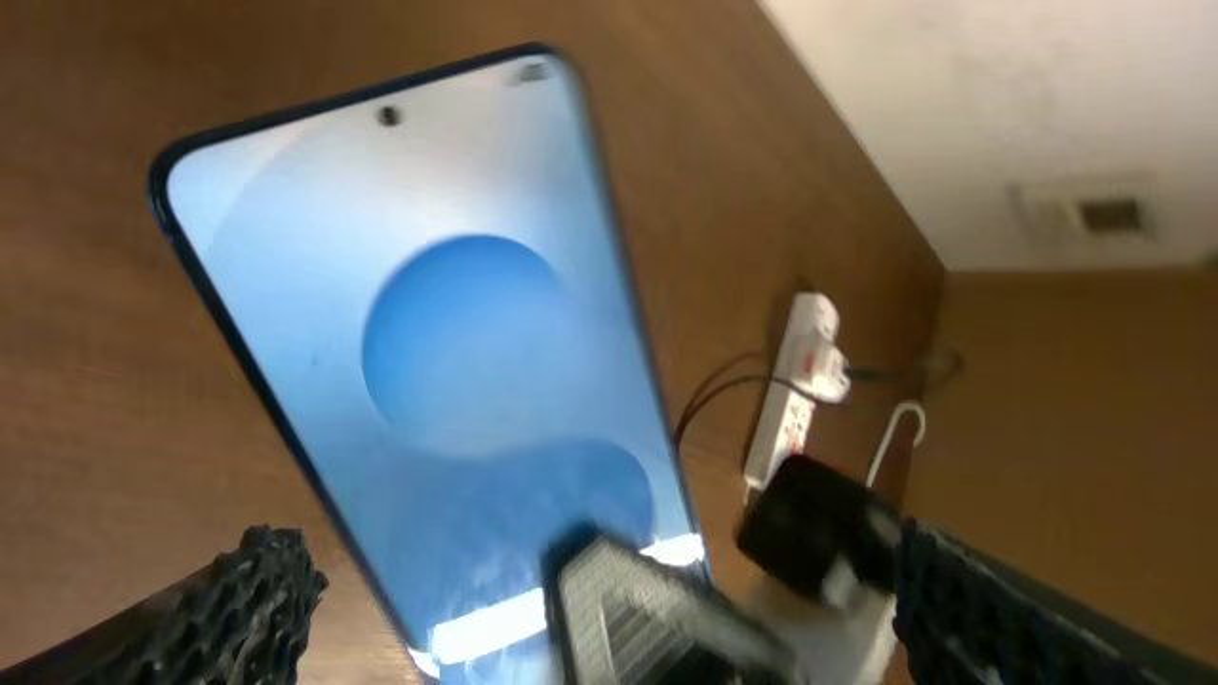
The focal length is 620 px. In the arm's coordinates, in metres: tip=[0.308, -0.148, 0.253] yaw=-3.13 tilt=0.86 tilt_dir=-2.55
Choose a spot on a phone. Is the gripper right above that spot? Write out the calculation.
Phone: pixel (387, 217)
Spot straight below the gripper: (452, 500)
Error right in the image ≈ -0.018 m
Error up in the image ≈ 0.055 m
Image right, in the arm's axes = (cos(yaw), sin(yaw)) = (cos(-3.13), sin(-3.13)) = (-1.000, -0.012)
Image up, in the arm's axes = (-sin(yaw), cos(yaw)) = (0.012, -1.000)
Move = error right × image right + error up × image up = -0.018 × (-1.000, -0.012) + 0.055 × (0.012, -1.000) = (0.019, -0.055) m
Goal = tip + move = (0.308, -0.148) + (0.019, -0.055) = (0.327, -0.203) m
Distance to move = √(0.019² + (-0.055)²) = 0.058 m
Lined up (within 0.02 m)? 0.058 ≥ 0.02, so no
